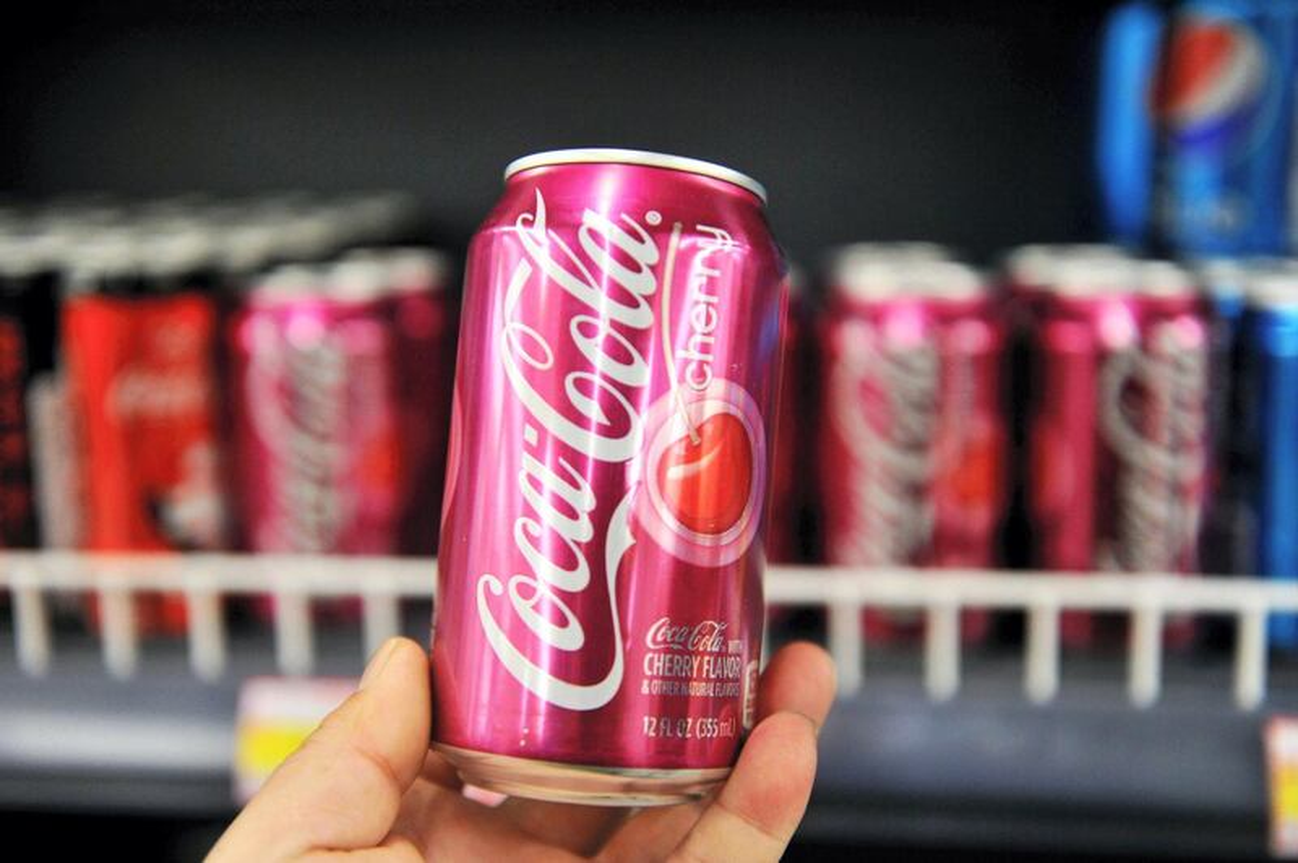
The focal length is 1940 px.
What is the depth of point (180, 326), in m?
0.523
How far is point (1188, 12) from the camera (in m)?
0.560
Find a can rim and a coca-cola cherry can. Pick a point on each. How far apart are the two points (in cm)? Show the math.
Can rim: at (635, 161), depth ≈ 38.5 cm
Coca-cola cherry can: at (607, 480), depth ≈ 37.2 cm
Difference in the image plane ≈ 6.3 cm
Depth difference = 38.5 − 37.2 = 1.3 cm
Straight-line distance = √(difference in the image plane² + depth difference²) = √(6.3² + 1.3²) = 6.4 cm
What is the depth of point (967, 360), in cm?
49.9
